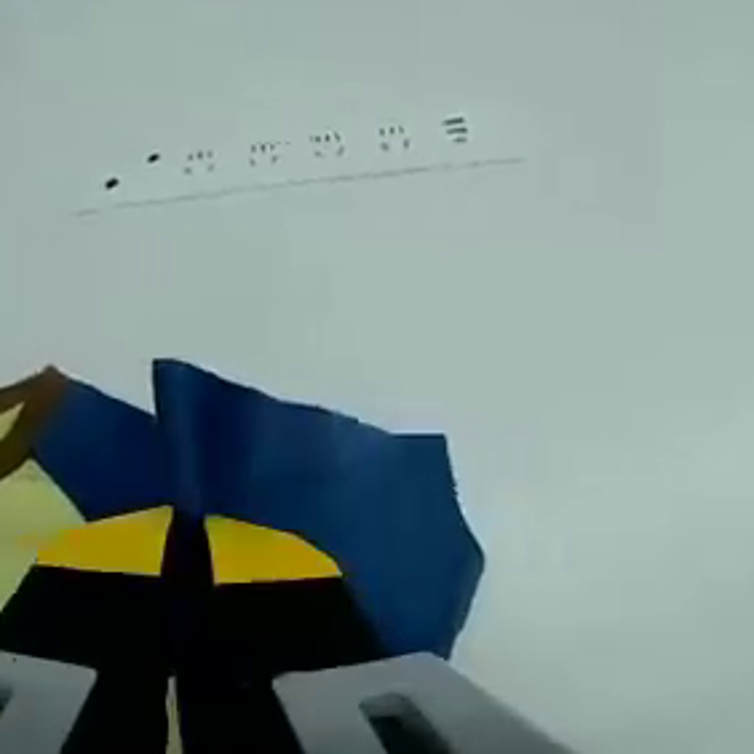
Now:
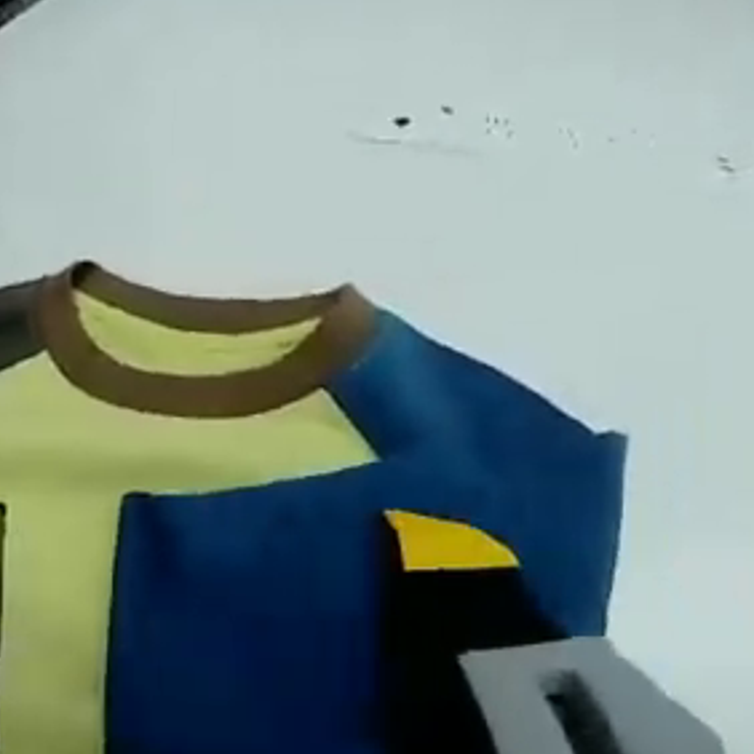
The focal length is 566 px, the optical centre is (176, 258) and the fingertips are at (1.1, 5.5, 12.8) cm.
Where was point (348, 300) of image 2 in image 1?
[46, 380]
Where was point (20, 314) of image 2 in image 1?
out of view
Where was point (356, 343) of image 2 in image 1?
[47, 415]
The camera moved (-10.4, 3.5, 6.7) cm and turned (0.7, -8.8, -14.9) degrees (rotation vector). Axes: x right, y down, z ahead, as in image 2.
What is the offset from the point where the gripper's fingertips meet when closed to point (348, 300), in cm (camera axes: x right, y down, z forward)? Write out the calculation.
Same point in image 1: (46, 380)
Lens distortion: small
Corrected for the turn = (46, 380) rotated by (-0.7, 8.8, 14.9) degrees = (107, 358)
Disparity in x = 107 - 348 = -241 px
Pixels from centre = 107 - 176 = -69 px
Depth = (focal length × move right - pixels from centre × move ahead) / disparity = (566 × (-10.4) - (-69) × 6.7) / (-241) = (-5886.4 - (-462.3)) / (-241) = -5424.1 / (-241) = 22.5 cm
Right of the camera ≈ 7.1 cm
Down from the camera ≈ 1.8 cm
From the fingertips = (right, down, depth) - fingertips = (7.1, 1.8, 22.5) - (1.1, 5.5, 12.8) = (6.0, -3.7, 9.7) cm
Between the fingers? no
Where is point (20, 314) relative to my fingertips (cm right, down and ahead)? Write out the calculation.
Same point in image 1: out of view, so can't triangulate
Estimated depth ≈ 25.5 cm
Right of the camera ≈ -7.3 cm
Down from the camera ≈ 2.6 cm
From the fingertips = (right, down, depth) - fingertips = (-7.3, 2.6, 25.5) - (1.1, 5.5, 12.8) = (-8.4, -2.9, 12.7) cm
Between the fingers? no
